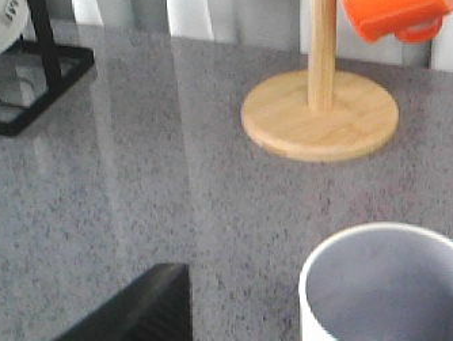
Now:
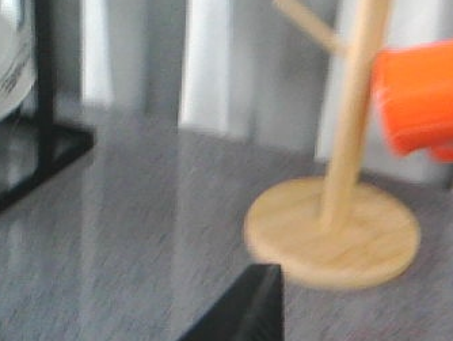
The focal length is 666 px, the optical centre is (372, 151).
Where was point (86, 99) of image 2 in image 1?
[79, 22]
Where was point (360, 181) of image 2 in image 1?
[338, 69]
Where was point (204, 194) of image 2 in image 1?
[201, 96]
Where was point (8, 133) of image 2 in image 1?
[14, 62]
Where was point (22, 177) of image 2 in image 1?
[36, 97]
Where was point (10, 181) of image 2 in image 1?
[25, 102]
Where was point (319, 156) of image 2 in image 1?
[302, 51]
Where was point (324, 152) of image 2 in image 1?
[305, 47]
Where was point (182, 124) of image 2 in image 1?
[172, 34]
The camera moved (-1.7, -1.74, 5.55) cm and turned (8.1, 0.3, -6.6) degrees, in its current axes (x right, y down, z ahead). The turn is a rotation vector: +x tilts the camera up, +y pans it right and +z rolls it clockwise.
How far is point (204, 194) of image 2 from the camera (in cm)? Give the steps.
Same point in image 1: (201, 96)
Lens distortion: small
With the camera's turn undone = (201, 96) rotated by (-8.1, -0.3, 6.6) degrees = (200, 171)
Shift in y = 171 − 194 = -23 px
Pixels from centre = 171 − 151 = 20 px
Depth = (focal length × move down − pixels from centre × move ahead) / shift = (666 × (-1.74) − 20 × 5.55) / (-23) = (-1158.84 − 111) / (-23) = -1269.84 / (-23) = 55.2 cm
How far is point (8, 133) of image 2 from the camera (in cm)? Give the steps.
Same point in image 1: (14, 62)
Lens distortion: small
With the camera's turn undone = (14, 62) rotated by (-8.1, -0.3, 6.6) degrees = (21, 116)
Shift in y = 116 − 133 = -17 px
Pixels from centre = 116 − 151 = -35 px
Depth = (focal length × move down − pixels from centre × move ahead) / shift = (666 × (-1.74) − (-35) × 5.55) / (-17) = (-1158.84 − (-194.25)) / (-17) = -964.59 / (-17) = 56.7 cm
